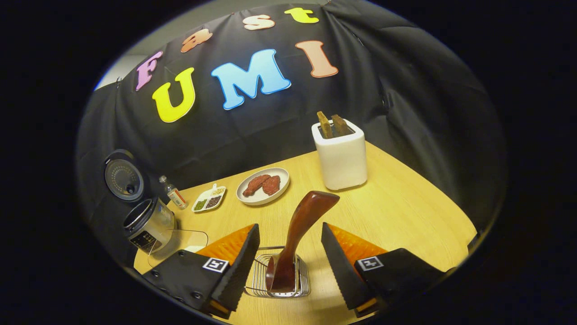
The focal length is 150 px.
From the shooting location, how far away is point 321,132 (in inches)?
14.53

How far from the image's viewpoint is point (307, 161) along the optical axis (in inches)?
23.26

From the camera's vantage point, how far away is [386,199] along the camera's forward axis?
27.2 cm

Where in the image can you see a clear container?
(180,241)

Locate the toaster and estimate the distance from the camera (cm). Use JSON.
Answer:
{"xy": [340, 153], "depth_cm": 30.4}

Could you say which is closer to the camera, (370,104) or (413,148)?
(413,148)

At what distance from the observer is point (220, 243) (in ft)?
0.32

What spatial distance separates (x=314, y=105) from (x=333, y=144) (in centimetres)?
51.0

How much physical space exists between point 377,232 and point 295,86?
0.76m

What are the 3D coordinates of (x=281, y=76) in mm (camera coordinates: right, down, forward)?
(-44, -510, 611)

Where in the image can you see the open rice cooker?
(148, 223)

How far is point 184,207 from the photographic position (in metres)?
0.52

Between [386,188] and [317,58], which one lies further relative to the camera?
[317,58]

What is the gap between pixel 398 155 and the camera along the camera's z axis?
0.67 meters

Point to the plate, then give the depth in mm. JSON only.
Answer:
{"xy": [262, 185], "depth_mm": 499}

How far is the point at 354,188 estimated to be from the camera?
352 millimetres

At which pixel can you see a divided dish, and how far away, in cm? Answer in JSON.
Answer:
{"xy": [208, 199], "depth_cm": 52.4}

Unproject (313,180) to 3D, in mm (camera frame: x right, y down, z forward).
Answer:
(75, 55, 458)

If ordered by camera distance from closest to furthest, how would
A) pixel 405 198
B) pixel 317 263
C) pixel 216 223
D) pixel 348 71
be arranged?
pixel 317 263, pixel 405 198, pixel 216 223, pixel 348 71

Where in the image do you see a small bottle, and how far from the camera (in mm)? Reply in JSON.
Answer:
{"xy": [173, 193], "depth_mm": 483}

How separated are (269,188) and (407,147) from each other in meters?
0.73

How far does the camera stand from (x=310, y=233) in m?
0.27

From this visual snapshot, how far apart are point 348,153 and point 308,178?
209 mm
